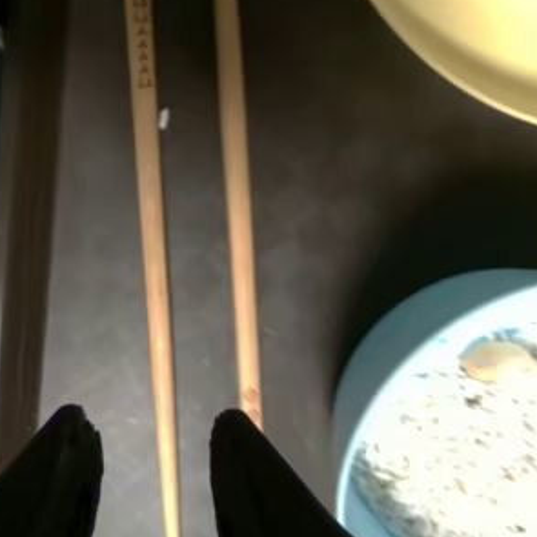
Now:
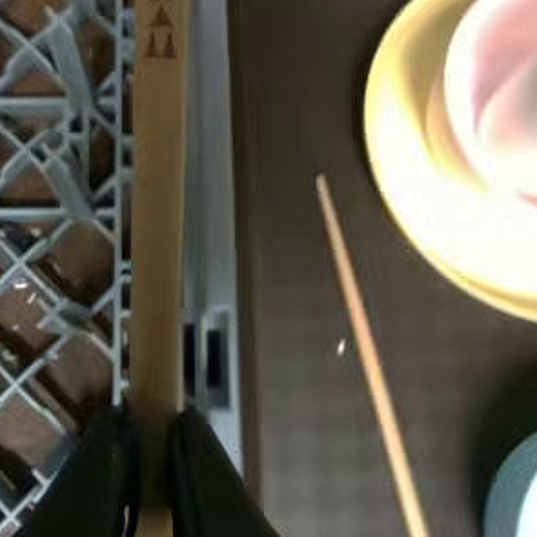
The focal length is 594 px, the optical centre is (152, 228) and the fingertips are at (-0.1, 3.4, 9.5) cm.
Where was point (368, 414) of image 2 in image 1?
[216, 218]
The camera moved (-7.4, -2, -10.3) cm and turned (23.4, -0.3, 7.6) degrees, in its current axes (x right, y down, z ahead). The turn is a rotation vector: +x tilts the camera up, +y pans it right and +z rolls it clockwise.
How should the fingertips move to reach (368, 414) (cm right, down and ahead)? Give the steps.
Same point in image 1: (216, 218)
Lens distortion: small
Corrected for the turn = (216, 218) rotated by (-23.4, 0.3, -7.6) degrees = (239, 463)
Parallax in x = 239 - 368 = -129 px
Pixels from centre = 239 - 152 = 87 px
Depth = (focal length · move right - pixels from centre · move ahead) / parallax = (594 · (-7.4) - 87 · (-10.3)) / (-129) = (-4395.6 - (-896.1)) / (-129) = -3499.5 / (-129) = 27.1 cm
Right of the camera = (x - centre x) · depth / focal length = (368 - 152) · 27.1 / 594 = 9.9 cm
Down from the camera = (y - centre y) · depth / focal length = (414 - 228) · 27.1 / 594 = 8.5 cm
From the fingertips = (right, down, depth) - fingertips = (9.9, 8.5, 27.1) - (-0.1, 3.4, 9.5) = (10.0, 5.1, 17.6) cm
If I closed now, would that point be between the fingertips? no
